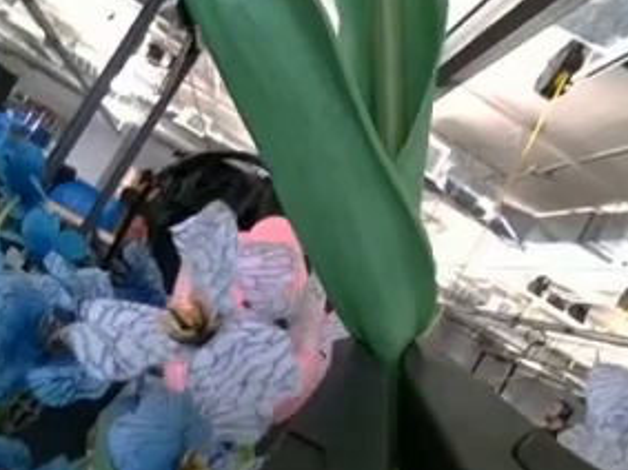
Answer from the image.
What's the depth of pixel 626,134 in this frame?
4.026 meters

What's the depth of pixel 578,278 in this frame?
5.131 meters

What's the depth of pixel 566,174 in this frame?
4.796 meters

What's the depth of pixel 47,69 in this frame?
5.192 meters

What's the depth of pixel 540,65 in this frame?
3.704 meters

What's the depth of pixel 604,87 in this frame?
3.733 meters

